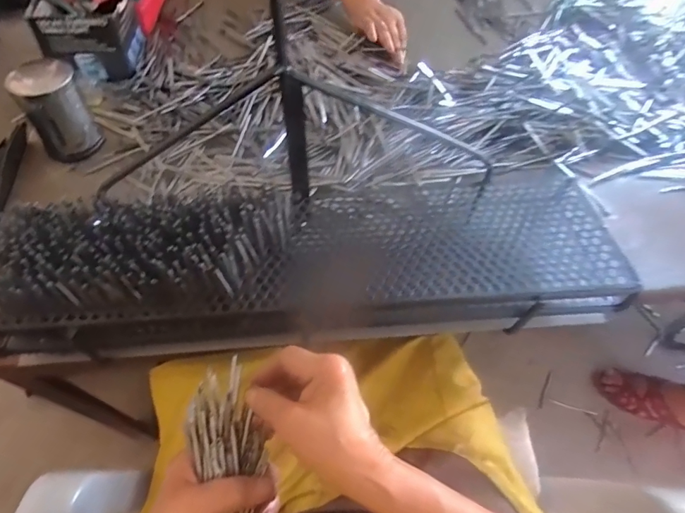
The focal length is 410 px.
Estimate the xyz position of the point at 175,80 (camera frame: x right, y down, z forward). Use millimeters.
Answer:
(-271, -284, 646)

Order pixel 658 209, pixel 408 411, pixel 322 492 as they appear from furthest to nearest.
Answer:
pixel 658 209 > pixel 408 411 > pixel 322 492

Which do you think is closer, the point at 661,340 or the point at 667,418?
the point at 667,418

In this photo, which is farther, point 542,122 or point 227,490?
point 542,122

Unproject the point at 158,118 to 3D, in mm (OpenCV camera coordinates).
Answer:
(-281, -210, 605)

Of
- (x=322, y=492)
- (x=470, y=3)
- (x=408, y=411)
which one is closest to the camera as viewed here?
(x=322, y=492)

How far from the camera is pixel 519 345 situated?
99.8 cm

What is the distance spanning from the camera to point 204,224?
14.90 inches

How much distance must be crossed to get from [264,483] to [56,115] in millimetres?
534

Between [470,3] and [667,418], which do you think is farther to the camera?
[667,418]

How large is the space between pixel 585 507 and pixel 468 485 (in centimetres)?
13.7

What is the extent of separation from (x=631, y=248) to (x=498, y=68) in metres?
0.32

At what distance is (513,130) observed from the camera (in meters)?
0.62

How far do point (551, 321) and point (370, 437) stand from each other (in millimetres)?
273

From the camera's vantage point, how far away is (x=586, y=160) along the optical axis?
62.6 centimetres

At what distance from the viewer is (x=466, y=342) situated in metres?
1.01

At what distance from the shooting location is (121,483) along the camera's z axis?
35.8 centimetres

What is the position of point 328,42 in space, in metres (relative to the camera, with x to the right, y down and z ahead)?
(-0.027, -0.366, 0.710)

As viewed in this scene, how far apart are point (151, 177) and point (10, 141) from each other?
0.629 feet

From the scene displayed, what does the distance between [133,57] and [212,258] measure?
495mm

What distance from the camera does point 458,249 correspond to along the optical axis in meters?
0.43

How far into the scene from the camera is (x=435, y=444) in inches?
16.38

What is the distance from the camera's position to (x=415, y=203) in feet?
1.60
